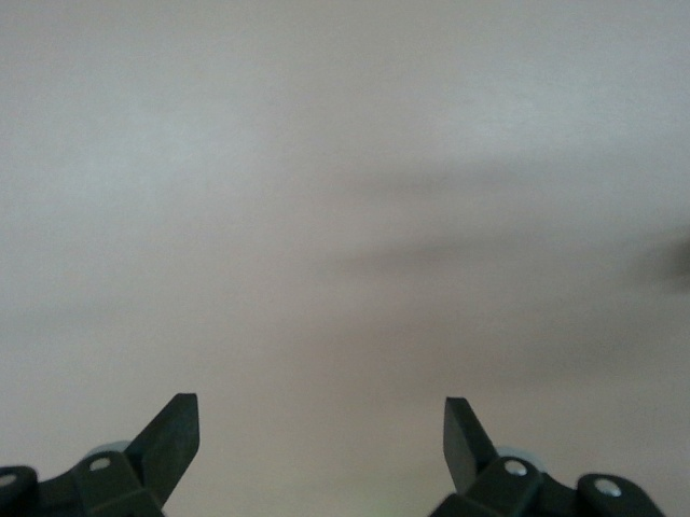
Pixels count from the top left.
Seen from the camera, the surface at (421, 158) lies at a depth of 21 in.
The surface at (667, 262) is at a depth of 24 in.
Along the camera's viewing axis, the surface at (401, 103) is 20 in out.
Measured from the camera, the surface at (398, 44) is 20 in away.
